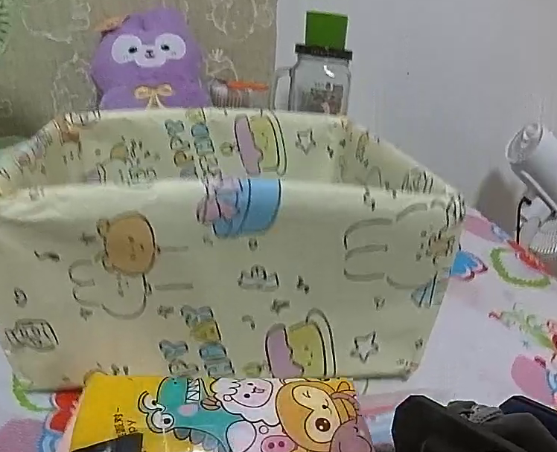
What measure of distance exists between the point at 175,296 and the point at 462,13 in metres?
0.771

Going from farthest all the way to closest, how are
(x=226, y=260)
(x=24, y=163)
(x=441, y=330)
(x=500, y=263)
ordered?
1. (x=500, y=263)
2. (x=441, y=330)
3. (x=24, y=163)
4. (x=226, y=260)

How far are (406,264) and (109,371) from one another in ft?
0.435

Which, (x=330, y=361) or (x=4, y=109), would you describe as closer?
(x=330, y=361)

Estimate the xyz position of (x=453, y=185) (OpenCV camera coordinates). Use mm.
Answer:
(335, -93, 845)

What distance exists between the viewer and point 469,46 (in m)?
0.732

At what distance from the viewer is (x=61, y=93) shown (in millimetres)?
589

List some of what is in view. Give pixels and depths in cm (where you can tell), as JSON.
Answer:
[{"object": "fabric box", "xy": [217, 250], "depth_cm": 16.2}, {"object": "glass jar", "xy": [320, 73]}, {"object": "purple plush toy", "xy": [145, 58], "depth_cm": 51.6}]

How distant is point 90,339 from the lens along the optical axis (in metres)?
0.167

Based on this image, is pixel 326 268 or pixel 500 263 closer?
pixel 326 268

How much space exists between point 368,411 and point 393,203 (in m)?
0.095

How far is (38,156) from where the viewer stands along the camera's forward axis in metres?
0.211

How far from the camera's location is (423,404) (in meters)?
0.109

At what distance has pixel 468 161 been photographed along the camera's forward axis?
0.832 m

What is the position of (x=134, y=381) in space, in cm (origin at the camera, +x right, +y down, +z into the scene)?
(-3.5, 3.7, 10.2)

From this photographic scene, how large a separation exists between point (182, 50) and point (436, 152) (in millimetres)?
484

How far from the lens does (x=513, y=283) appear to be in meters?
0.336

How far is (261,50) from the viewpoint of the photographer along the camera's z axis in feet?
2.139
